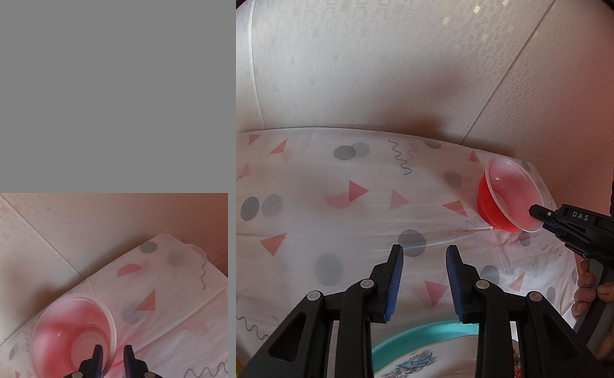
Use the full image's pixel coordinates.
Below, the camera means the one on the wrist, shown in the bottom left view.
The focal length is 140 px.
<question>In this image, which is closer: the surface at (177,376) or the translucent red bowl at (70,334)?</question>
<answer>the surface at (177,376)</answer>
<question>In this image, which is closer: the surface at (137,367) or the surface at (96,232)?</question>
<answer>the surface at (137,367)</answer>
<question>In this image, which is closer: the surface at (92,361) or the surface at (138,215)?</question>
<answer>the surface at (92,361)</answer>
